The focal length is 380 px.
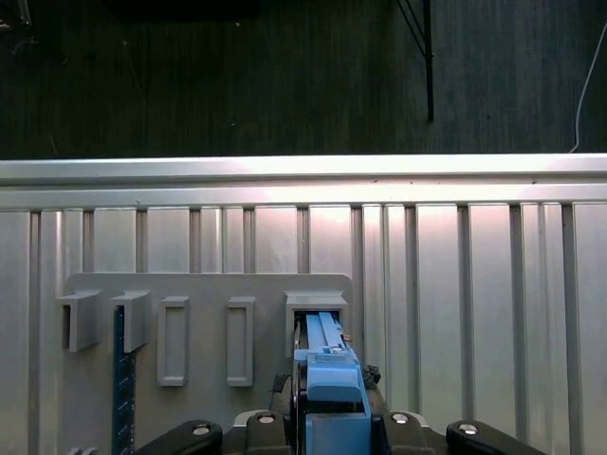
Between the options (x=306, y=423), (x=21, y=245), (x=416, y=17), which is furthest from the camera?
(x=416, y=17)

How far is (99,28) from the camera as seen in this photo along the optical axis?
3.636ft

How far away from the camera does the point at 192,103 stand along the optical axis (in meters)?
1.104

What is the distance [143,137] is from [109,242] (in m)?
0.931

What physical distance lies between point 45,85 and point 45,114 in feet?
0.281

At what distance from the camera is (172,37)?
111.1 cm

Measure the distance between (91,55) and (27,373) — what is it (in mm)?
1132

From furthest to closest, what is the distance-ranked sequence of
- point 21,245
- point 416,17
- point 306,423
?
point 416,17
point 21,245
point 306,423

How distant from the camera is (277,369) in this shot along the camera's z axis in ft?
0.864

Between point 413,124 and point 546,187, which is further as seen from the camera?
point 413,124

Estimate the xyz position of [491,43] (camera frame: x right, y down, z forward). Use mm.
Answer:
(579, -581, 1142)

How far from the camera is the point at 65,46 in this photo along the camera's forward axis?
3.630 ft

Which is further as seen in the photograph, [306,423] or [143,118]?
[143,118]

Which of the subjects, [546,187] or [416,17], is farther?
[416,17]

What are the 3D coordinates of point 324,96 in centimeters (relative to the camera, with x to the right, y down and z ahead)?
(6.3, -40.3, 111.3)

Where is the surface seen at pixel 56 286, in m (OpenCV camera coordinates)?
(-0.181, 0.040, 0.272)

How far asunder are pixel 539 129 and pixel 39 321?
4.281 feet

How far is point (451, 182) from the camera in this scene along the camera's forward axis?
11.07 inches

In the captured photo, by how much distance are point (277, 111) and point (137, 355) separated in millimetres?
954

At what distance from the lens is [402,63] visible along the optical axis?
44.28 inches

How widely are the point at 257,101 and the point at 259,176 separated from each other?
904mm

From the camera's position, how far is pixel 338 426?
114 millimetres

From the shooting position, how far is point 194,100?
1.104 m
